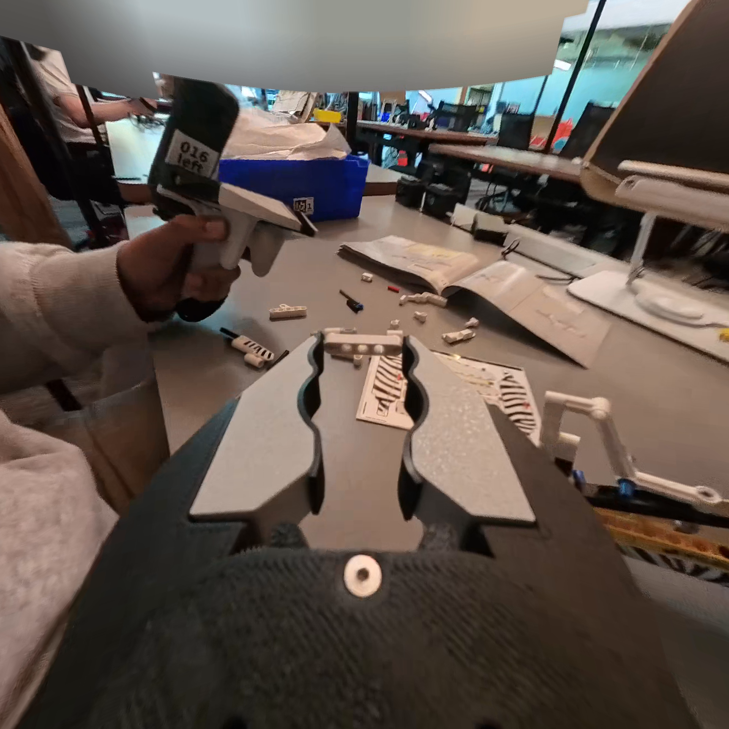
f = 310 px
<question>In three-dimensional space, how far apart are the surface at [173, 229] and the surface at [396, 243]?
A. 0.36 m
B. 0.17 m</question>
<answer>A</answer>
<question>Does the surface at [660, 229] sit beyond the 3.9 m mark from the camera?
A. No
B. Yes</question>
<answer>A</answer>
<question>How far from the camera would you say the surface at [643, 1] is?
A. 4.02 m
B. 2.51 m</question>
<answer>A</answer>
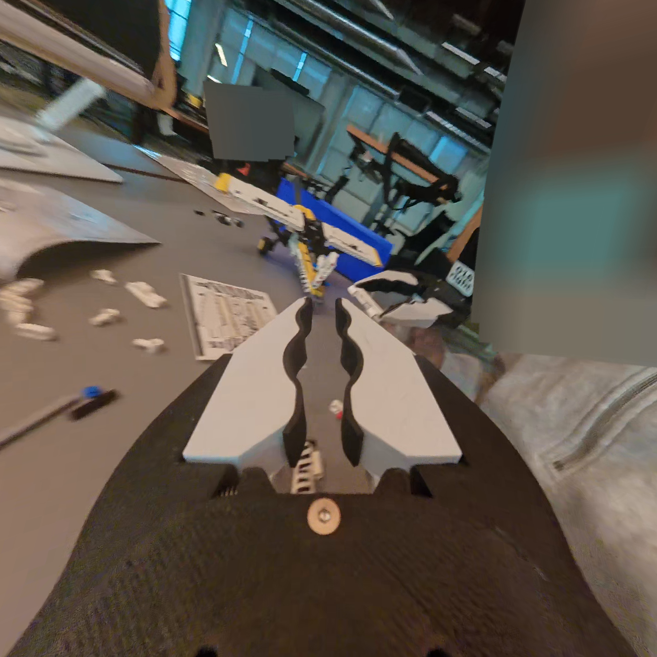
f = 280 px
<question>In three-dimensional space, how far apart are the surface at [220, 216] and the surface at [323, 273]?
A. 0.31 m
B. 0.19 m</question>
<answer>A</answer>
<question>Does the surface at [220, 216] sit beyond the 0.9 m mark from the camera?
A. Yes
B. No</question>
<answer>B</answer>
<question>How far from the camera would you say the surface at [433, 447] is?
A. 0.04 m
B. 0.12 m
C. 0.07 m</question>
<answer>C</answer>
